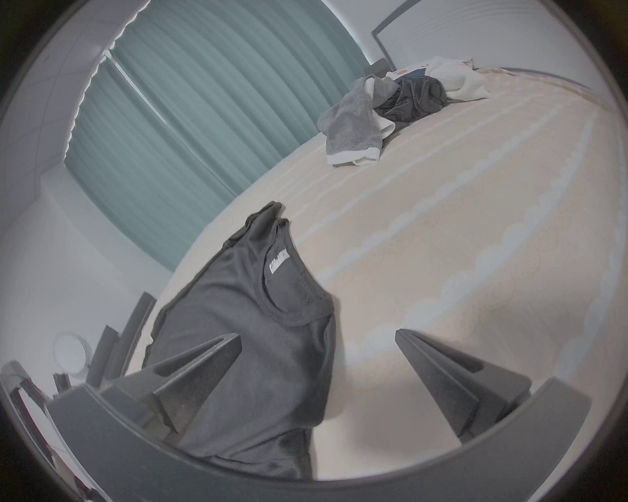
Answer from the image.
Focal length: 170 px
The camera sees the spot at (443, 304) at a depth of 0.081 m.
Of the spot at (265, 190) and the spot at (354, 249), the shallower in depth is the spot at (354, 249).
The range from the camera to the spot at (286, 132) is 1.255 m.
The spot at (455, 277) appears at a camera distance of 0.084 m.
The spot at (285, 348) sits 0.122 m from the camera.
